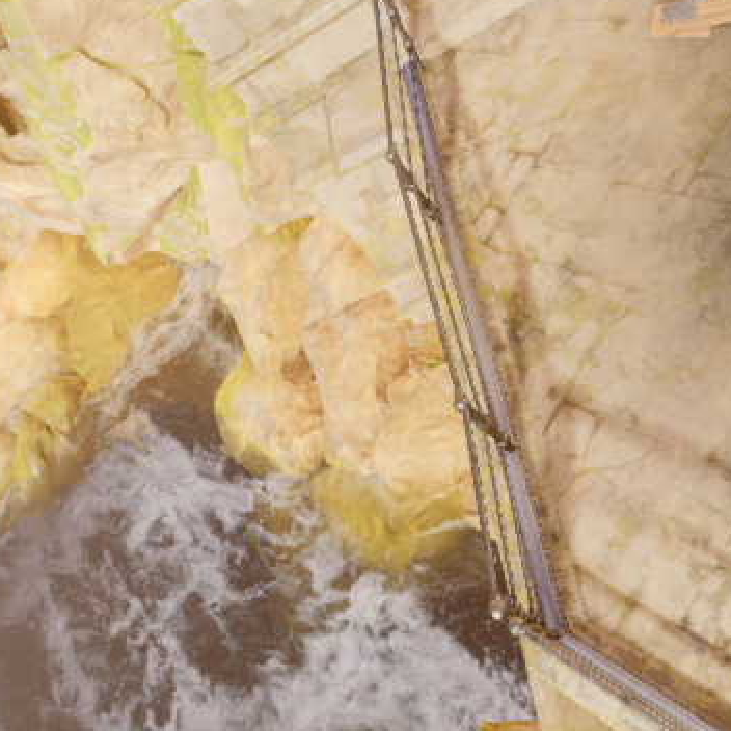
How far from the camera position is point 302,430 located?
611 inches

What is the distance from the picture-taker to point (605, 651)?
155 inches

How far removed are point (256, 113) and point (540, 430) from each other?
23.0 ft

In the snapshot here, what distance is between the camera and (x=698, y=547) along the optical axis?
13.1ft

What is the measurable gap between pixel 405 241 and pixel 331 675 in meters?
9.09

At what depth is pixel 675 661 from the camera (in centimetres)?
377

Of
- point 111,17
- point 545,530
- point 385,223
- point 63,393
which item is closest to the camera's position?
point 545,530

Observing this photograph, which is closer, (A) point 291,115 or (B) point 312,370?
(A) point 291,115

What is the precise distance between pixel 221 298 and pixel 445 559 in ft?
33.8

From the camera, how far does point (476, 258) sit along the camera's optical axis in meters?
5.72

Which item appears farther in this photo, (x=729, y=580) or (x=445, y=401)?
(x=445, y=401)

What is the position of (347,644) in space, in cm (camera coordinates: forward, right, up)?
(1368, -36, -597)

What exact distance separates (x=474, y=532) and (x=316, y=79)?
862 centimetres

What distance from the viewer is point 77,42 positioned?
14766 mm

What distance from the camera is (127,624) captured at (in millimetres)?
17562

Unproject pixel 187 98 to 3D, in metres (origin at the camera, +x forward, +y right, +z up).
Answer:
(15.97, -4.08, 6.08)

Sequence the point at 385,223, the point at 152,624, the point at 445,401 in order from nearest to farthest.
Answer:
the point at 445,401
the point at 385,223
the point at 152,624

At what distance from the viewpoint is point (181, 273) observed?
21.4 metres

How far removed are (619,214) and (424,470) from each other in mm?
9016

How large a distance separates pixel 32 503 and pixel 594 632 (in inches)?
826

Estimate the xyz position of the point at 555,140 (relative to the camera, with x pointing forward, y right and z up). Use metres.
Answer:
(5.90, 1.65, 1.92)

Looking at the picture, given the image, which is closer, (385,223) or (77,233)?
(385,223)

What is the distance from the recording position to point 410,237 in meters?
12.2
